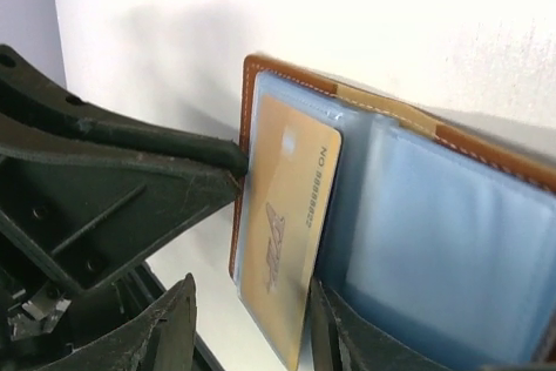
**Look at the tan-gold credit card. Is the wallet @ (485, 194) farther from the camera than that, or closer?**
Closer.

**Is the offset between the tan-gold credit card and the gripper's pointing line at most 5 centimetres?**
Yep.

**The wallet doesn't move. Which way, right or left, does the tan-gold credit card need to travel in the image to reach it?**
Right.

